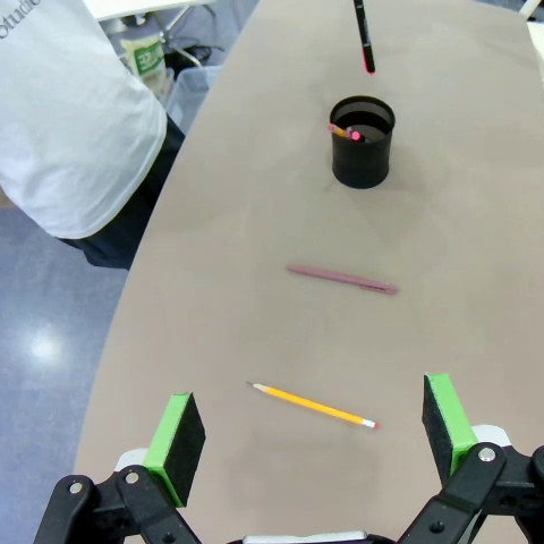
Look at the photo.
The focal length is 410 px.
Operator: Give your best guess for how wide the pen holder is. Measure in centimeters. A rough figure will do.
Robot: 7 cm.
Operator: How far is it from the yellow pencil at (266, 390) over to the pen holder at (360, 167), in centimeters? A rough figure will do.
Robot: 30 cm.
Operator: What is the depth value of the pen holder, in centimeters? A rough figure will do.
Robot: 52 cm.
